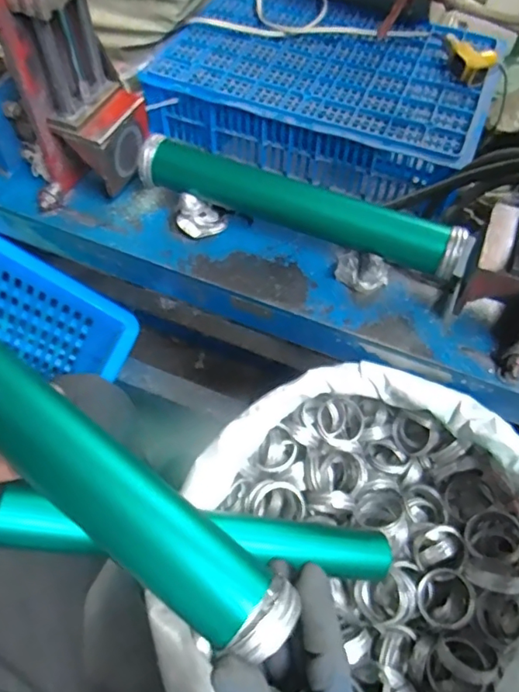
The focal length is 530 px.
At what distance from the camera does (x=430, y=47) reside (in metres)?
1.080

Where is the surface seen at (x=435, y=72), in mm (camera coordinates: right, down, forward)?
(341, -527, 1044)

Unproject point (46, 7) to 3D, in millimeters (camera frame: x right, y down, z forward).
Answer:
(-184, -292, 473)

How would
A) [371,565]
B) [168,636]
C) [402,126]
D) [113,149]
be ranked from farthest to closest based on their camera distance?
[402,126] > [113,149] > [371,565] > [168,636]

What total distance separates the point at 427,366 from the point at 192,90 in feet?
2.377

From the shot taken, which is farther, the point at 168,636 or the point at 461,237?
the point at 461,237

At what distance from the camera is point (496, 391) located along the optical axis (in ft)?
1.789

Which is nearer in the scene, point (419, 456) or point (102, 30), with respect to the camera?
point (419, 456)

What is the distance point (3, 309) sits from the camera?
2.704 feet

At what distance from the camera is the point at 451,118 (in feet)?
3.166

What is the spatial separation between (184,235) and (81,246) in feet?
0.417

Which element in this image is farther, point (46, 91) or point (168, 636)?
point (46, 91)

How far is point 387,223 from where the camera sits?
553 mm

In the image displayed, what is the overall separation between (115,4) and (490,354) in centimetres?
93.5

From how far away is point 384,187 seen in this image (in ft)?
3.268

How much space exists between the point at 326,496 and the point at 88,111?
0.496 meters

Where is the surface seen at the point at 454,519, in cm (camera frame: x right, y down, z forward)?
(22.8, 20.3, 61.2)

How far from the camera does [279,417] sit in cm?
57.3

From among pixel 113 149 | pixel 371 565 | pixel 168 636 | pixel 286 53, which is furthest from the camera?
pixel 286 53

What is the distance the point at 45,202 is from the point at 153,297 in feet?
1.254

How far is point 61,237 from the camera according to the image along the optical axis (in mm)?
650

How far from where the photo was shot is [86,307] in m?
0.749

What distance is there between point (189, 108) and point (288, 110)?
0.634ft
